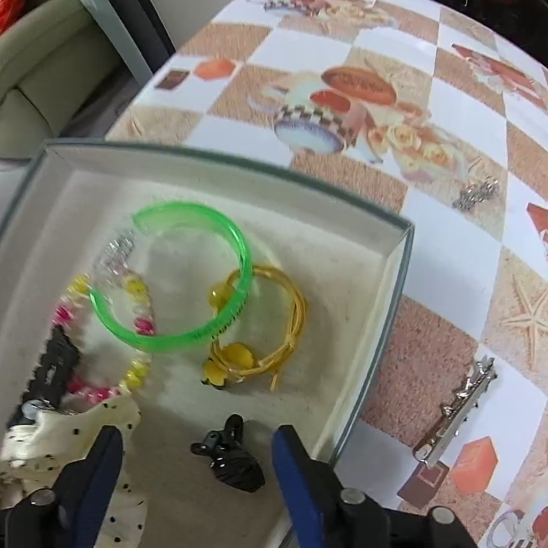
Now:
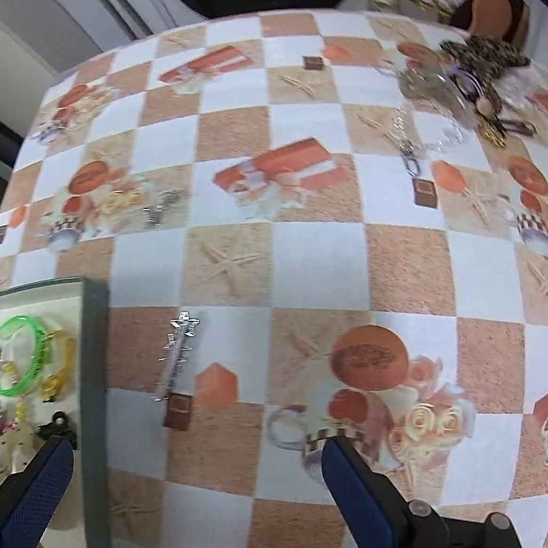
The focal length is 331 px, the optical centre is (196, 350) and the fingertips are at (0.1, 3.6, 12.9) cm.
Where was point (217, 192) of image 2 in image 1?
[530, 225]
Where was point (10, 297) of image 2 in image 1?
[194, 168]
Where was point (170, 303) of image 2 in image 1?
[472, 332]
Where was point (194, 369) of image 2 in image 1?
[466, 435]
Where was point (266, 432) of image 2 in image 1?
[488, 532]
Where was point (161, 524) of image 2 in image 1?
out of view
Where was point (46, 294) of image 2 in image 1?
[278, 200]
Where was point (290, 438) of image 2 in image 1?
[500, 542]
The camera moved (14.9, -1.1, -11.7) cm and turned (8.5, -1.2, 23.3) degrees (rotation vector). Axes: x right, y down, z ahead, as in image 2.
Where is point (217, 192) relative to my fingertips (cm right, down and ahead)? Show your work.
In image 1: (530, 225)
Lens distortion: too large to triangulate
Depth ~ 23.9 cm
Right of the camera ~ 1.6 cm
Down from the camera ~ -12.5 cm
From the fingertips = (right, down, depth) - fingertips = (1.6, -12.5, 23.9) - (0.1, 3.6, 12.9) = (1.5, -16.1, 11.0) cm
Would the fingertips close on that exact spot? no
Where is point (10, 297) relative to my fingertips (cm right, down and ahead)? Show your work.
In image 1: (194, 168)
Lens distortion: too large to triangulate
Depth ~ 27.3 cm
Right of the camera ~ -17.5 cm
Down from the camera ~ -5.0 cm
From the fingertips = (right, down, depth) - fingertips = (-17.5, -5.0, 27.3) - (0.1, 3.6, 12.9) = (-17.6, -8.6, 14.4) cm
Would the fingertips close on that exact spot? no
